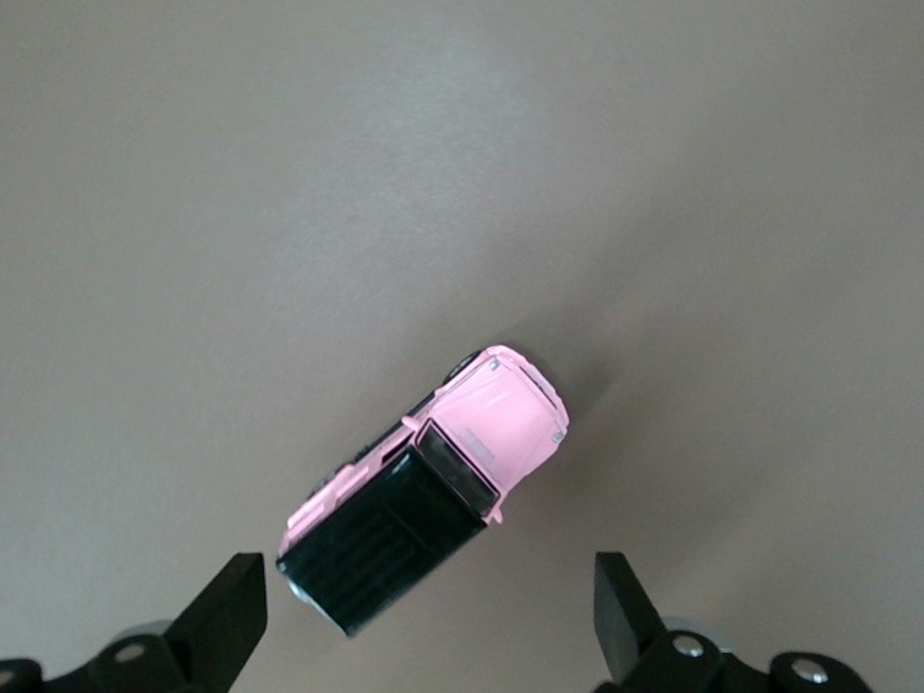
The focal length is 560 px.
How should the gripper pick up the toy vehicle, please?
Grip it gently across the sides of its body, avoiding the small side mirrors.
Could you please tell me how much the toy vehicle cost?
The photo can't show its price.
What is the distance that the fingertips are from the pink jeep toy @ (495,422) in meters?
0.071
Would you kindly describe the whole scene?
A pink toy vehicle with a dark roof sits at an angle on a plain grayish surface. Two black gripper fingers reach in from the bottom corners, and soft shadows fall across the surface beside the toy.
